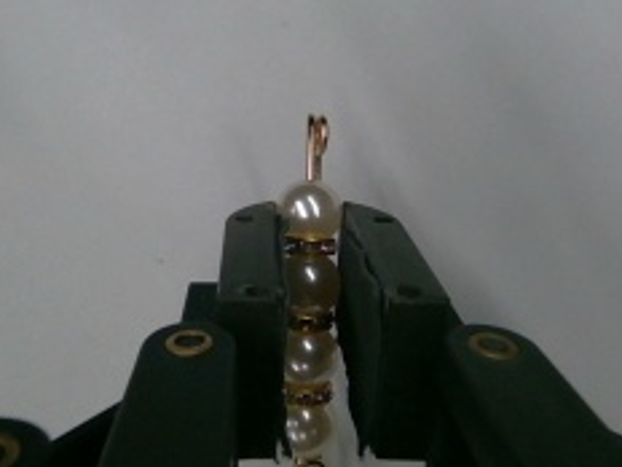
the point at <505, 336> camera range (mm)	74
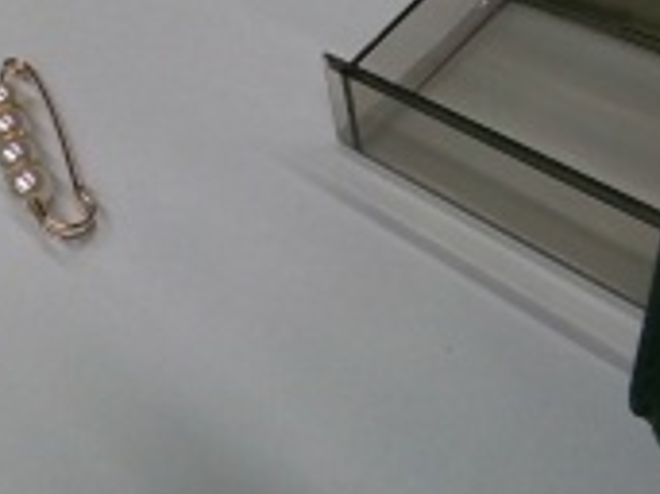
the point at <160, 67> camera range (mm)	237
